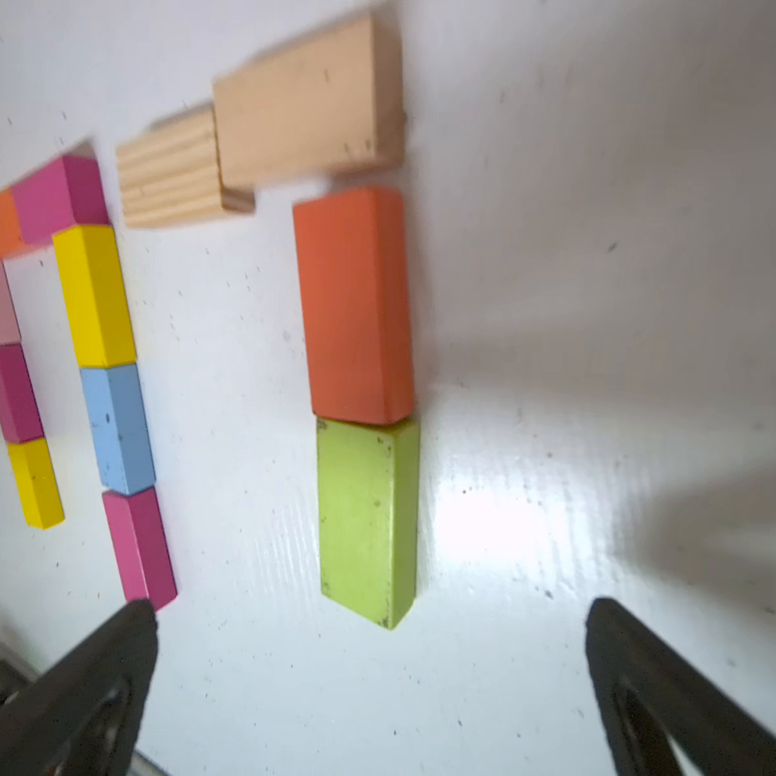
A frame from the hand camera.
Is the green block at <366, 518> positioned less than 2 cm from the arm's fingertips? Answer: No
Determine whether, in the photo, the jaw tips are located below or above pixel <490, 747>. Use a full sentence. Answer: In the photo, the jaw tips are above pixel <490, 747>.
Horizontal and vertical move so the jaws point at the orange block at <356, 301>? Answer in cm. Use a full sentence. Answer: Pointing the fingers straight at the orange block at <356, 301> calls for a shift of 0.4 cm to the left and 5.2 cm up.
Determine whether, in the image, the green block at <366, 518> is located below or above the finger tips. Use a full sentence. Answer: In the image, the green block at <366, 518> is above the finger tips.
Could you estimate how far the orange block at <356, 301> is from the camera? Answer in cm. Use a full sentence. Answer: The range from the camera to the orange block at <356, 301> is 12.1 cm.
